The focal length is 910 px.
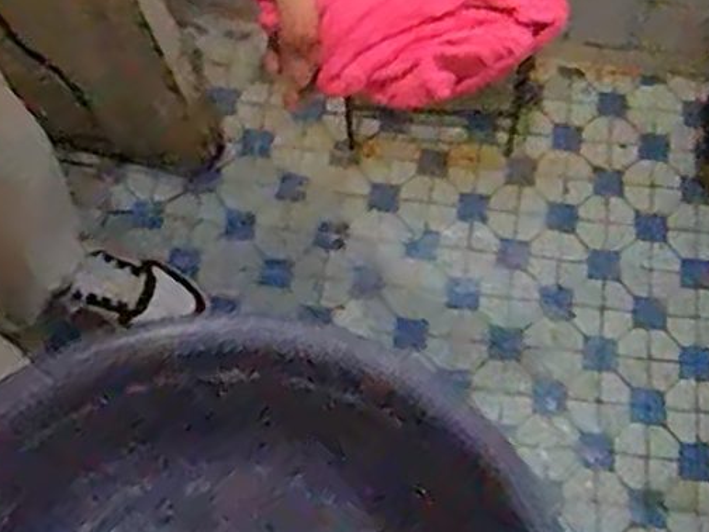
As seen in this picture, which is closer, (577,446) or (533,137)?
(577,446)

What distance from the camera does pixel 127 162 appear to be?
1247mm

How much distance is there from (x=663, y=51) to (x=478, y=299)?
0.421 metres

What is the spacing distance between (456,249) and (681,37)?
414mm

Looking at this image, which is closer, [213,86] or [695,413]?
[695,413]

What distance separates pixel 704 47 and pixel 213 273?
2.316 ft

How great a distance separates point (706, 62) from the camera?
3.725 feet

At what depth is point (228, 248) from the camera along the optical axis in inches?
48.38

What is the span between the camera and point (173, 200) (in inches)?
48.96

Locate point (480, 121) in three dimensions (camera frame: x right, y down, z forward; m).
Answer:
(0.173, -0.198, 1.237)

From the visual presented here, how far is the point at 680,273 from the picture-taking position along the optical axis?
113.2 cm

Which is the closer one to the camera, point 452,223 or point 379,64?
point 379,64

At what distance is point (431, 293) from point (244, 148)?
327mm

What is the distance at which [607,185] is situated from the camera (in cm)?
118.8

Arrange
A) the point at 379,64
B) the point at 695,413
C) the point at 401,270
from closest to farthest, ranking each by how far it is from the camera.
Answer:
the point at 379,64
the point at 695,413
the point at 401,270

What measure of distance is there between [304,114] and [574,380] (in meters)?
0.513

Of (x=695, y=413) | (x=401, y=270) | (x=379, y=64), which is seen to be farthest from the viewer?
(x=401, y=270)

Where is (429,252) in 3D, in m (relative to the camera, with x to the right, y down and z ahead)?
(0.099, -0.018, 1.193)

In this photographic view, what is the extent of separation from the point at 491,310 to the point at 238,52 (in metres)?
0.507

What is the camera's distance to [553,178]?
1204mm

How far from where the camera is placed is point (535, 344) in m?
1.133

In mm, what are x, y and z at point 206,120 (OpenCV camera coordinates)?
(-202, -201, 1277)

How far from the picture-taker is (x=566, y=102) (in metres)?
1.245
